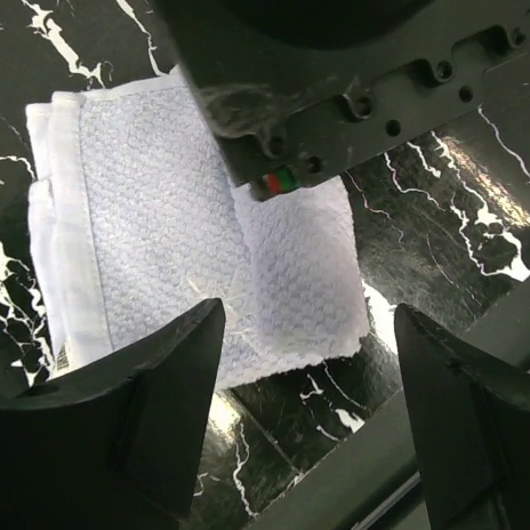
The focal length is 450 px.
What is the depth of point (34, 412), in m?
0.05
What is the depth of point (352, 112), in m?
0.09
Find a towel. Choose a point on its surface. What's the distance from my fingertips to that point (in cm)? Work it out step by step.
Where the fingertips would meet: at (308, 318), depth ~ 14.9 cm
Towel: at (144, 232), depth ~ 19.3 cm
Forward = object depth - fingertip depth = 19.3 - 14.9 = 4.4 cm
Right of the fingertips ~ -7.2 cm
Down from the fingertips ~ -3.1 cm
Total distance = sqrt(forward**2 + right**2 + down**2) = sqrt(4.4**2 + (-7.2)**2 + (-3.1)**2) = 9.0 cm
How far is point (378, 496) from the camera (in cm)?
20.7
